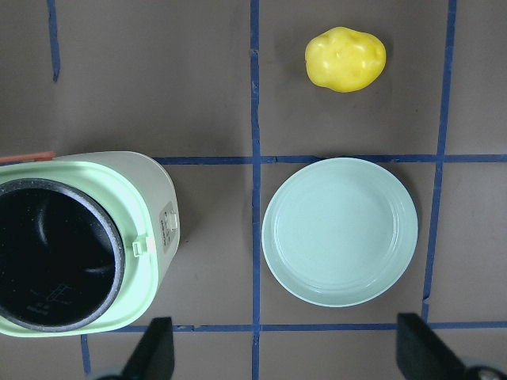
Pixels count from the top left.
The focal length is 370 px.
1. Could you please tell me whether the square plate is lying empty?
It's empty, but it's round.
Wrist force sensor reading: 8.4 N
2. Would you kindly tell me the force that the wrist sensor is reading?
The wrist force sensor is reading 8.4 N.
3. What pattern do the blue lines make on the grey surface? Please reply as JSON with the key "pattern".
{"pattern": "grid"}
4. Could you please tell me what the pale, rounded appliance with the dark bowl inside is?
It looks like a rice cooker with its inner pot in place.
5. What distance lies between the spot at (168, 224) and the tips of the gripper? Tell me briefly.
My estimate: 25.0 cm.
